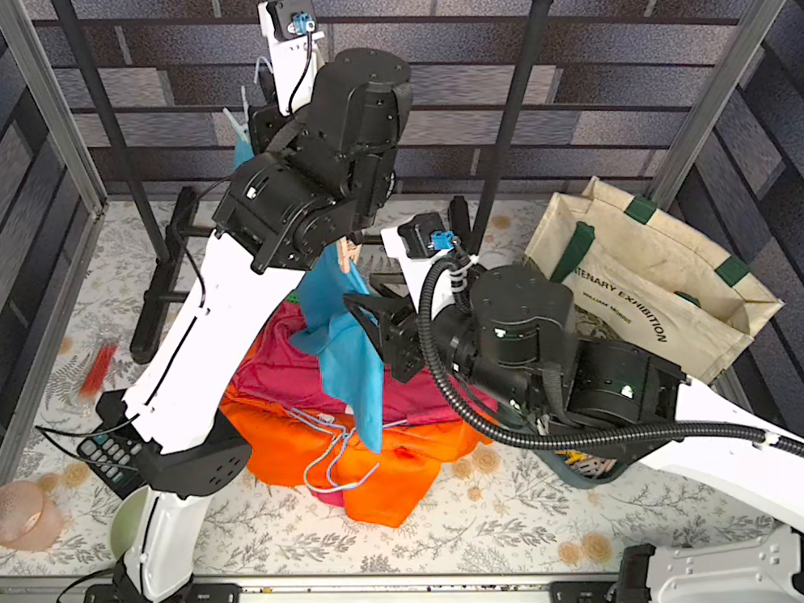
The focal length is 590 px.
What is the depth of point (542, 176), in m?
1.248
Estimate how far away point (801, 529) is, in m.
0.427
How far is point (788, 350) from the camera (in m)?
0.903
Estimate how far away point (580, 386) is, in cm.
44.6
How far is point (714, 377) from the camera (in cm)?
81.7
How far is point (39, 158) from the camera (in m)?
1.061
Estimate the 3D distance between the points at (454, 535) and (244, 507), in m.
0.299
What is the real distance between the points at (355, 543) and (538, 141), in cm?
81.2
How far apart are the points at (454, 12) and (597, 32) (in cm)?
25.2
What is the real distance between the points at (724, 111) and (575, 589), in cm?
85.2
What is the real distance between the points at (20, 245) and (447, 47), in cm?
81.0
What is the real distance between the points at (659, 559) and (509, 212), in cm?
71.3
